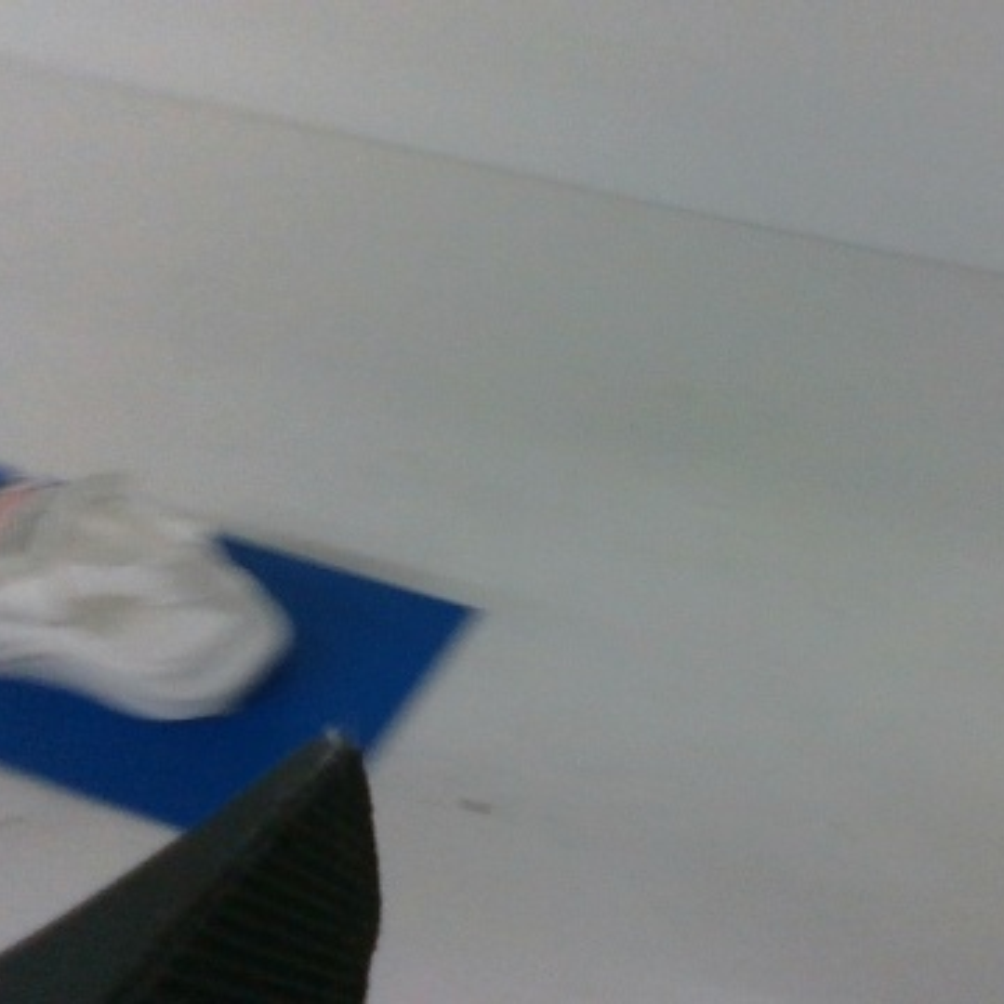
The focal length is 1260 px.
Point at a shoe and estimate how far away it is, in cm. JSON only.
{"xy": [65, 592], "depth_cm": 34.4}
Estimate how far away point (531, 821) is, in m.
0.344
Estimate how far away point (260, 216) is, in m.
0.591
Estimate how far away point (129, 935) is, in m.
0.082
